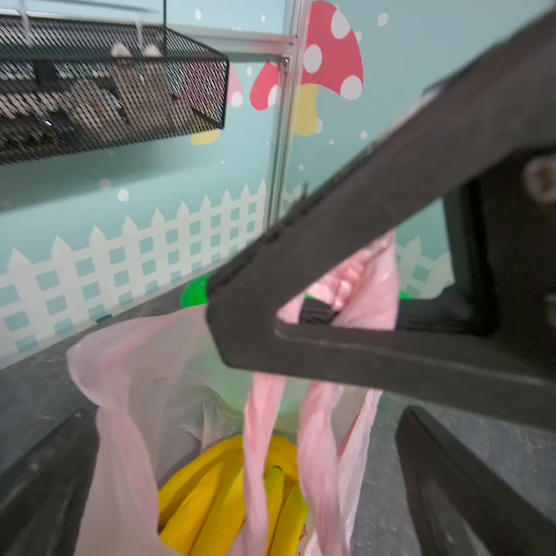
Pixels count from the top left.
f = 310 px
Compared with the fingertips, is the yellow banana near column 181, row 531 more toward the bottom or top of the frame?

bottom

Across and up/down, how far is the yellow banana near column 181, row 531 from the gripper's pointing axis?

left by 5.7 cm; down by 23.1 cm

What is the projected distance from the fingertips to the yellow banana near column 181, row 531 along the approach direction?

~8.5 cm

